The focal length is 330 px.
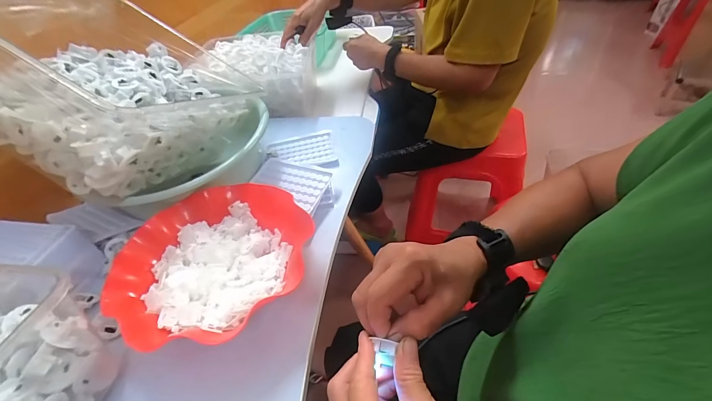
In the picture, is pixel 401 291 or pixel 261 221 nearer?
pixel 401 291

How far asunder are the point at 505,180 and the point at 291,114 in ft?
2.187

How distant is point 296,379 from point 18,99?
462 millimetres

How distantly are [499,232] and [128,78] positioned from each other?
21.62 inches

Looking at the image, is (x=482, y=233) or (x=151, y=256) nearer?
(x=482, y=233)

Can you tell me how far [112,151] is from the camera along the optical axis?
353 mm

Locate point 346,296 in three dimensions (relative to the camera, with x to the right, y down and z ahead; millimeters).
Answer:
(-35, 363, 1234)

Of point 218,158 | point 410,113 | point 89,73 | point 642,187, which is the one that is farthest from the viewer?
point 410,113

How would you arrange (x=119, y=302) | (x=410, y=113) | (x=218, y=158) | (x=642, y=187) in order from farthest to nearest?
(x=410, y=113), (x=218, y=158), (x=119, y=302), (x=642, y=187)

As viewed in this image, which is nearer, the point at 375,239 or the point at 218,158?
the point at 218,158

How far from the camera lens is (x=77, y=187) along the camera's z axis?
1.273ft

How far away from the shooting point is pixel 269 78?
2.120 ft

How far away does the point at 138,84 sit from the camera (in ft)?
1.589

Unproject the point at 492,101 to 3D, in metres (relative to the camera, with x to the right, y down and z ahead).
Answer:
(0.331, -0.241, 0.792)

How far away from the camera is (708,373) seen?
0.514ft

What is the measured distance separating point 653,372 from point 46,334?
0.433 metres

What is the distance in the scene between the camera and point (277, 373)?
0.343 meters

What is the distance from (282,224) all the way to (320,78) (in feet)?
2.308

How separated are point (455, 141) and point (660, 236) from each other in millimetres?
686

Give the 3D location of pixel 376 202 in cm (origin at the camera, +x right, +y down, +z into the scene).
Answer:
(7.2, 0.7, 116.8)

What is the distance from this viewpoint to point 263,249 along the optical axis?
0.440 meters

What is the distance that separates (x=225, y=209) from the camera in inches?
22.59

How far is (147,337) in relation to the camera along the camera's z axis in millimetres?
320
